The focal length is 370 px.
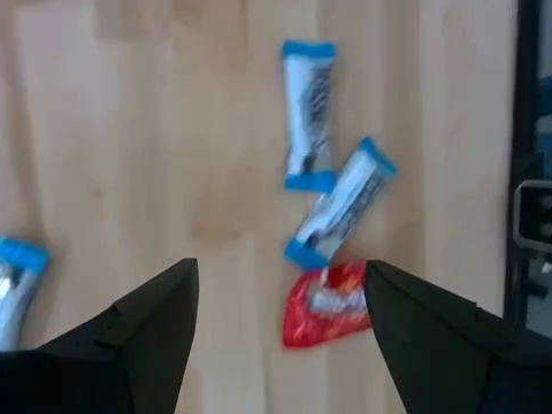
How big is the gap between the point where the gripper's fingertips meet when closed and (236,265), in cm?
14.0

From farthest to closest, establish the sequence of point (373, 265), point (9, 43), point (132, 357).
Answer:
point (9, 43)
point (373, 265)
point (132, 357)

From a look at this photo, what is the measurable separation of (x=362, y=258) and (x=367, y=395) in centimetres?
10.6

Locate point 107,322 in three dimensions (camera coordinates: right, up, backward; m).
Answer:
(-0.031, -0.021, -0.065)

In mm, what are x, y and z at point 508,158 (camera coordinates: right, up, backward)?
(166, 35, -278)

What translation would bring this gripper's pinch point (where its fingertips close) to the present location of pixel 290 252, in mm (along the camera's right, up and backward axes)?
(7, -10, -135)

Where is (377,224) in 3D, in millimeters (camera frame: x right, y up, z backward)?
(70, -12, -263)

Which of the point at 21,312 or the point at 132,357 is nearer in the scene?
the point at 132,357

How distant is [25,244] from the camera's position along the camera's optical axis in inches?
8.32

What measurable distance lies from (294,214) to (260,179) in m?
0.033

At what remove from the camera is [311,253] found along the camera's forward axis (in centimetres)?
24.6

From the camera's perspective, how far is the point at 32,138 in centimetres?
21.0

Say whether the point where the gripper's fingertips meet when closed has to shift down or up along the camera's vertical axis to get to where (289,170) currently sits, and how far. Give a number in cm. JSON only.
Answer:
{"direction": "up", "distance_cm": 4.3}

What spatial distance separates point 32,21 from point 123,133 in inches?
3.12

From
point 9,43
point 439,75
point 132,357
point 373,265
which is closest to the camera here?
point 132,357

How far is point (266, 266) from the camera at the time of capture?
9.84 inches

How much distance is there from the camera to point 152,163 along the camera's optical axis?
0.226m

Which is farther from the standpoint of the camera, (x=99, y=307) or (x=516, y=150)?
(x=516, y=150)

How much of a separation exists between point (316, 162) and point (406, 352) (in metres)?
0.162

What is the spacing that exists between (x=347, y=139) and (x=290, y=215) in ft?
0.207

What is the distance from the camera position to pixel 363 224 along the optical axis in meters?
0.260

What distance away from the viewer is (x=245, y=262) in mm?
247

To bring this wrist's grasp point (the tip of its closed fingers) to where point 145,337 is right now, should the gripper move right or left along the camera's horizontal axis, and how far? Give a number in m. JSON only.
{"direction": "left", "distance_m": 0.025}

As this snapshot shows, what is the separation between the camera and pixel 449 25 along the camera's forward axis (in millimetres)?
256

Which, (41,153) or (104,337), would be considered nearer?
(104,337)

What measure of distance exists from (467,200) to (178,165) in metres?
0.204

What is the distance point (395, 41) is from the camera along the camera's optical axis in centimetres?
24.9
